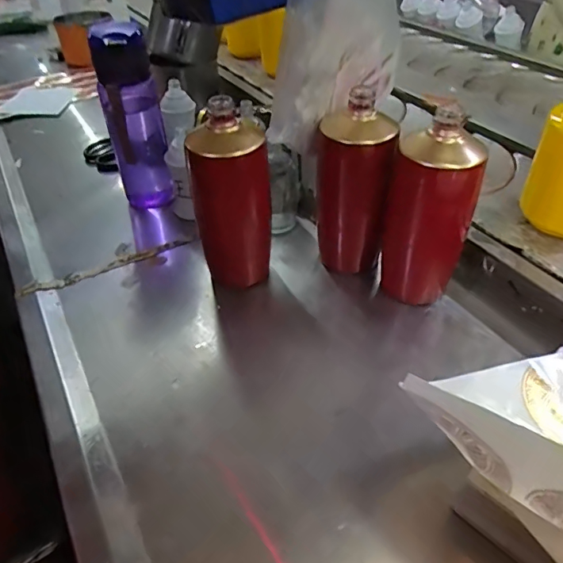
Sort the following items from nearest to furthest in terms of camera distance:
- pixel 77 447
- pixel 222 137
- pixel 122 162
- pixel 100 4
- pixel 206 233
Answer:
pixel 77 447
pixel 222 137
pixel 206 233
pixel 122 162
pixel 100 4

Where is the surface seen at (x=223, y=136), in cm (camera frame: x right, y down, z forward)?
(-5.4, -13.4, 43.6)

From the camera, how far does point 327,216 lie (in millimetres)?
526

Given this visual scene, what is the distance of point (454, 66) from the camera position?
0.915 metres

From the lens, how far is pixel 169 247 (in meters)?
0.582

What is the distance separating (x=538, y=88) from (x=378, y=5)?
51.3cm

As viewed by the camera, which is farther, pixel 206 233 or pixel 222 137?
pixel 206 233

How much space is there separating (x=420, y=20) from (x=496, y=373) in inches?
40.33

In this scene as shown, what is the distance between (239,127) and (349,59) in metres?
0.130

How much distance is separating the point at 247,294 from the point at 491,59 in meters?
0.753

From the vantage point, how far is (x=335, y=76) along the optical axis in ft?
1.510

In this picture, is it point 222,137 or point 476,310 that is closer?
point 222,137

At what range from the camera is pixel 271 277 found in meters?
0.548

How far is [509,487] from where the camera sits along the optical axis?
0.892 feet

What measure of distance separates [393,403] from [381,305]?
12.7 cm

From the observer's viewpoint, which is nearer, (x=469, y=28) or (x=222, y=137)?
(x=222, y=137)

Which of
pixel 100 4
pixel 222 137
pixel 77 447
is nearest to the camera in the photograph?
pixel 77 447

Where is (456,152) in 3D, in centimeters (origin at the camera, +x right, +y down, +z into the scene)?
(15.5, -11.4, 41.5)

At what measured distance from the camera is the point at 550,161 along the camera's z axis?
50.0cm

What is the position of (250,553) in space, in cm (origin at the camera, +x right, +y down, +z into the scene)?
(-2.2, 18.9, 32.7)

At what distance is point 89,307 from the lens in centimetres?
53.2

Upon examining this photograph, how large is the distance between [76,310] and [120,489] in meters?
0.235

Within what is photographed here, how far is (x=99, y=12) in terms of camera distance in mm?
1026
